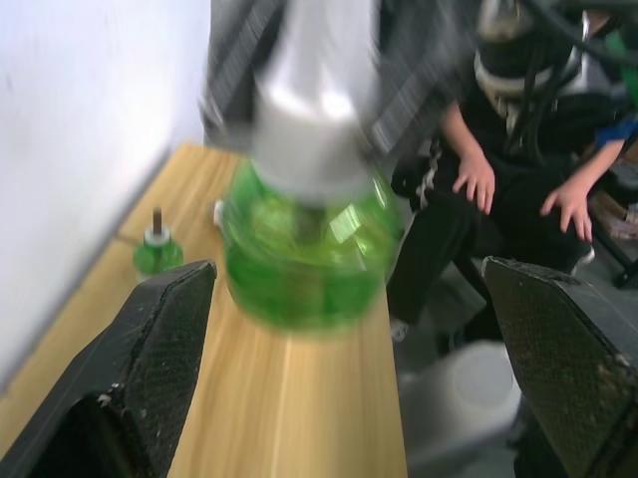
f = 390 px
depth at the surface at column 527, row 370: 8cm
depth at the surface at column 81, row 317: 34cm
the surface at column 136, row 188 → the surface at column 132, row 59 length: 14cm
